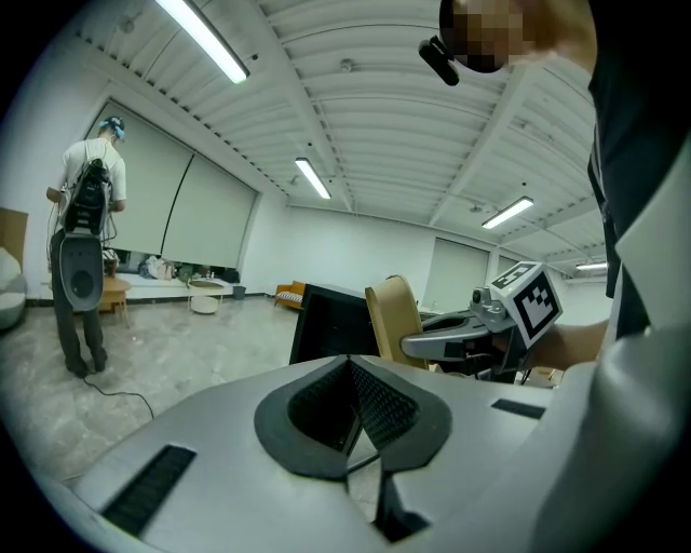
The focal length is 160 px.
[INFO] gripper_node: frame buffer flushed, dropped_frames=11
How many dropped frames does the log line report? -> 11 frames
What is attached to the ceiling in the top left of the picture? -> A long, bright light
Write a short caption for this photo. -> A wide-angle view from a gripper in a white room, with someone wearing a backpack standing near the windows.
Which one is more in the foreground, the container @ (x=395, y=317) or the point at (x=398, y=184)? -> container @ (x=395, y=317)
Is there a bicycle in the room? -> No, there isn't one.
